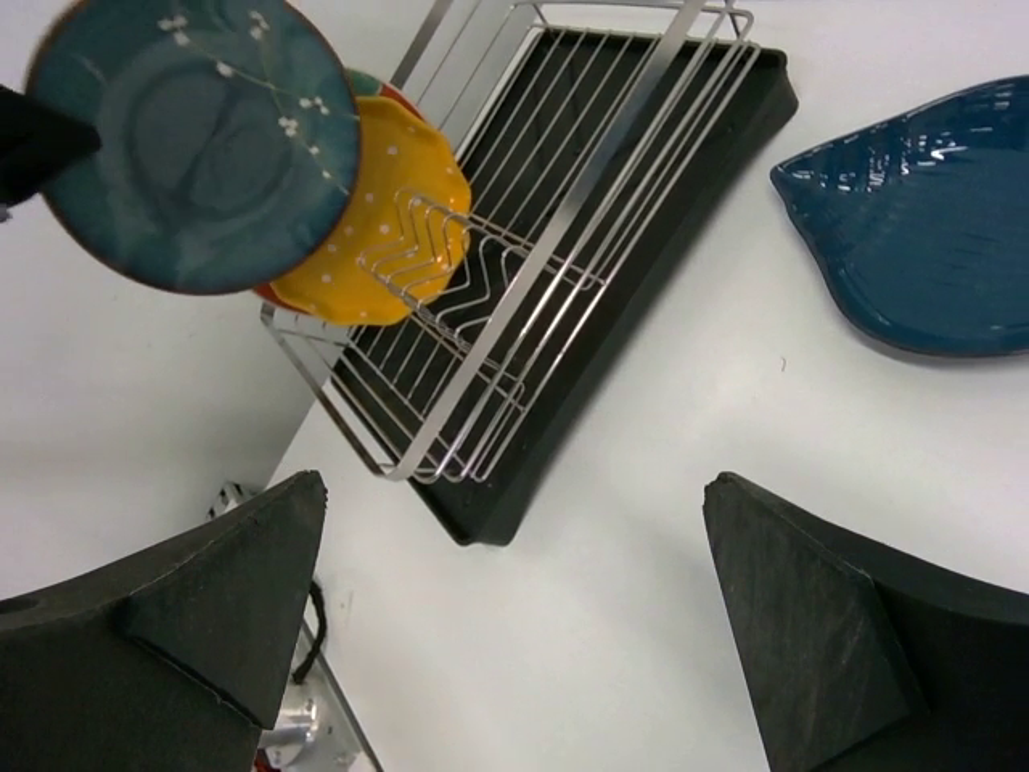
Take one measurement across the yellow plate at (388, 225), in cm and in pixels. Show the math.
Physical span ~ 18.8 cm
Opposite edges: (343, 323), (433, 129)
Span in pixels = sqrt((433 - 343)**2 + (323 - 129)**2) = 214 px
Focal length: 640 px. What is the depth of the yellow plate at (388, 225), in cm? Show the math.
Distance = focal length * physical span / span in pixels = 640 * 18.8 / 214 = 56.2 cm
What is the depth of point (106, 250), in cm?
41.0
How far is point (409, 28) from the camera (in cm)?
73.8
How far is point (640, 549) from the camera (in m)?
0.42
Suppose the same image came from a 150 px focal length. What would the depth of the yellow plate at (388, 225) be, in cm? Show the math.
Distance = focal length * physical span / span in pixels = 150 * 18.8 / 214 = 13.2 cm
